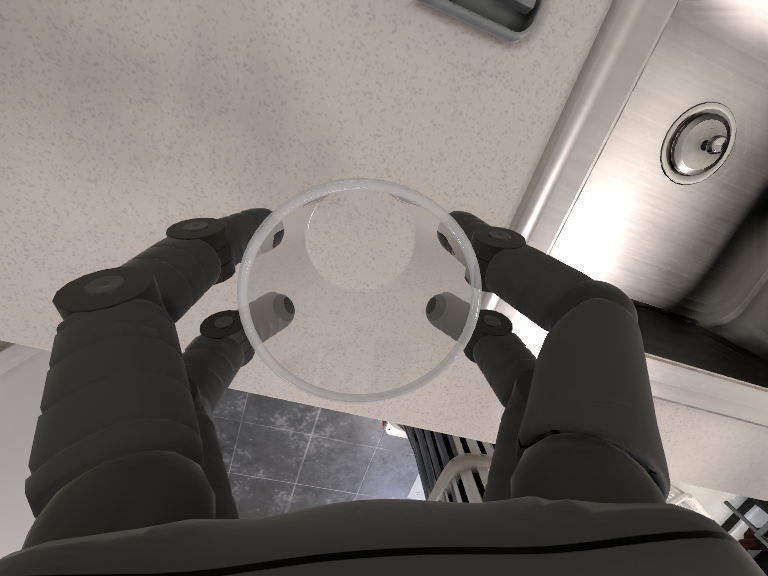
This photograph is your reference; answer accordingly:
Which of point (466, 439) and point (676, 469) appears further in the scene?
point (466, 439)

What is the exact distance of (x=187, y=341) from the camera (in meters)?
0.256

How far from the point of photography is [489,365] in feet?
0.379

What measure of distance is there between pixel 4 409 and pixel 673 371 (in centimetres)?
99.5

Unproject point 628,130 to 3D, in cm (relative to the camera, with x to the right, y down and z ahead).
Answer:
(28.3, -18.2, 38.7)

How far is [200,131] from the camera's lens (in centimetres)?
20.6

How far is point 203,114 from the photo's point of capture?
0.203 m

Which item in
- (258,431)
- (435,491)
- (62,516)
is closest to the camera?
(62,516)

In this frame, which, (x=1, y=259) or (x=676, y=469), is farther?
(x=676, y=469)

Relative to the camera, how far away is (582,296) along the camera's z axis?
78mm

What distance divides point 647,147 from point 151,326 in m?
0.517

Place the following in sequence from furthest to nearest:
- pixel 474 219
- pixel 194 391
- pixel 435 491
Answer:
pixel 435 491, pixel 474 219, pixel 194 391

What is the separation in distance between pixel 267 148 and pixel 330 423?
140.8cm

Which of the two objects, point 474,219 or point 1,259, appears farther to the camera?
point 1,259

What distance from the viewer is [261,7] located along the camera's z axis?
0.611 ft

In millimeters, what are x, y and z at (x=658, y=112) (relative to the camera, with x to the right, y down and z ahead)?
(314, -201, 382)

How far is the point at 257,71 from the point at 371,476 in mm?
1707

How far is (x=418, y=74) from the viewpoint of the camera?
20.3 cm

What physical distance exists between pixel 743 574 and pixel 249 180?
24.3cm

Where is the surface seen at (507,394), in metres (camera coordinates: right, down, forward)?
(0.039, 0.034, 0.107)

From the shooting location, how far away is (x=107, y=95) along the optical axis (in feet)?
0.642

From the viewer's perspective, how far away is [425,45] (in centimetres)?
19.8

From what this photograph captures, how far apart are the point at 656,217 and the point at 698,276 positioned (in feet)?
0.395
